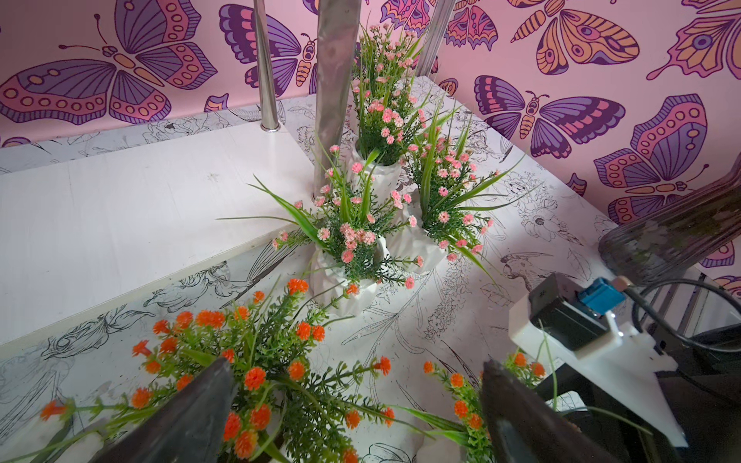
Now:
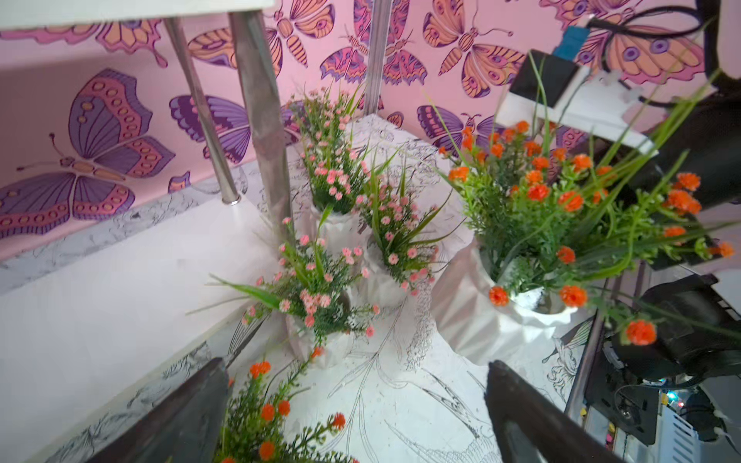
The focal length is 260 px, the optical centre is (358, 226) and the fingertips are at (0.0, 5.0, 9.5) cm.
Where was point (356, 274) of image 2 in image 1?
[403, 221]
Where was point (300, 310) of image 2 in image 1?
[336, 245]
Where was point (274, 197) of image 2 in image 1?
[324, 121]
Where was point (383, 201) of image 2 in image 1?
[439, 154]
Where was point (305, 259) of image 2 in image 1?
[349, 193]
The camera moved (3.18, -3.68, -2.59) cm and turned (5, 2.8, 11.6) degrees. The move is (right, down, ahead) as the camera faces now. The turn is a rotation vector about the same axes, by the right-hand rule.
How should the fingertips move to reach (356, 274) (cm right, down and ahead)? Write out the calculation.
Match in image 1: (403, 221)
Lens distortion: small, but non-square pixels can throw off triangulation
Depth by eye ≈ 27.5 cm
Right of the camera ≈ -0.2 cm
Down from the camera ≈ 4.8 cm
From the fingertips = (right, down, depth) - fingertips = (-0.2, 4.8, 27.5) - (0.0, 5.0, 9.5) = (-0.2, -0.2, 18.0) cm
Between the fingers? no
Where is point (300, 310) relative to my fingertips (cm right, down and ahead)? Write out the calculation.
Match in image 1: (336, 245)
Lens distortion: small, but non-square pixels can throw off triangulation
Depth by eye ≈ 25.9 cm
Right of the camera ≈ -5.8 cm
Down from the camera ≈ 7.9 cm
From the fingertips = (right, down, depth) - fingertips = (-5.8, 7.9, 25.9) - (0.0, 5.0, 9.5) = (-5.8, 2.9, 16.4) cm
Between the fingers? no
